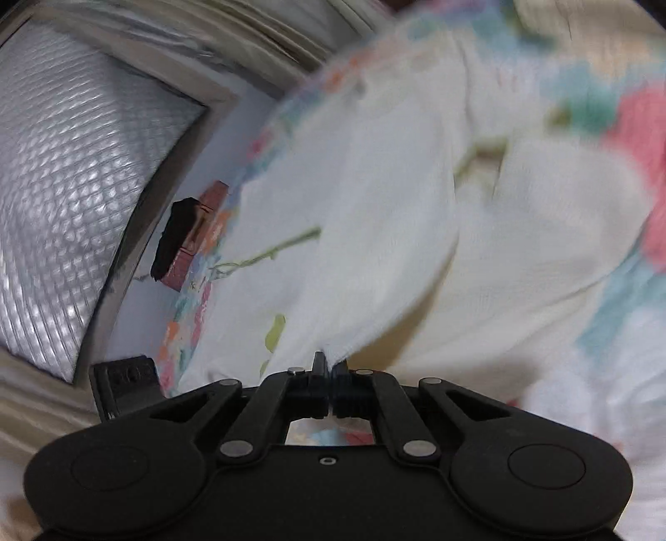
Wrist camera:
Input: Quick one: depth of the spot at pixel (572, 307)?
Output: around 14.0 cm
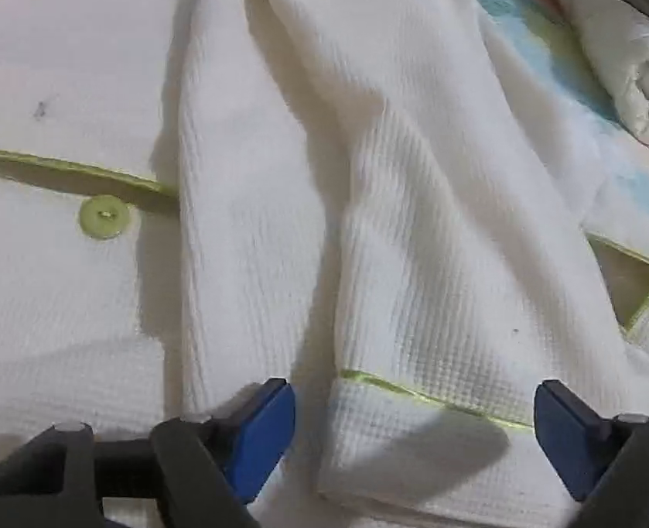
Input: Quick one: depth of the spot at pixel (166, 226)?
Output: around 18.4 cm
